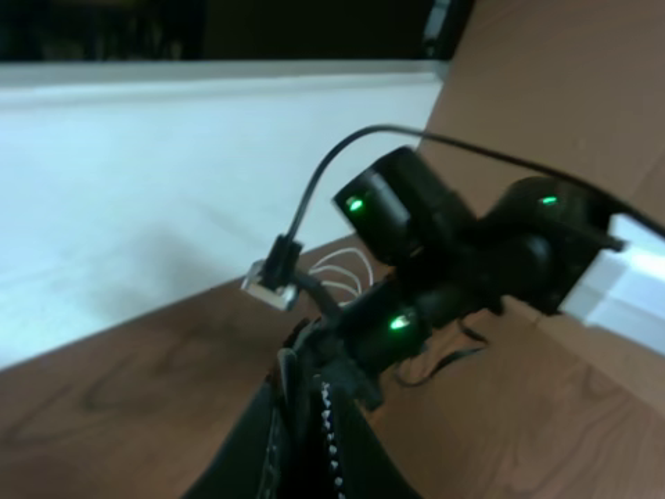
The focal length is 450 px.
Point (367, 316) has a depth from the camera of 332 millimeters.
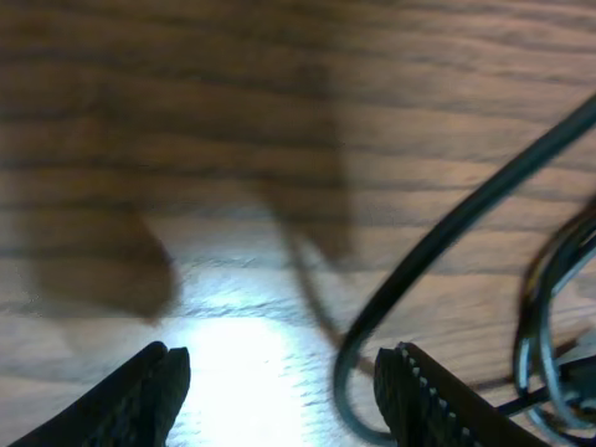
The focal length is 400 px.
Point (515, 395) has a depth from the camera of 153 millimeters.
